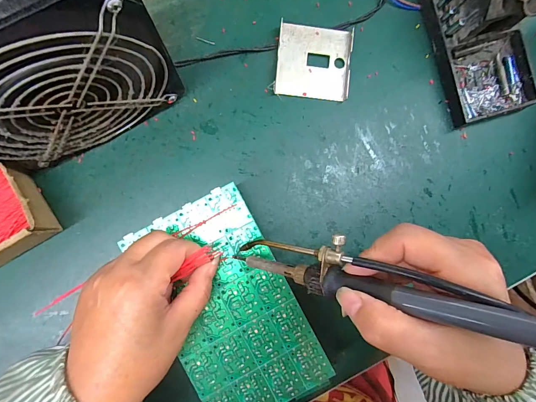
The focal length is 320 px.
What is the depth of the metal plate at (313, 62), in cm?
30.0
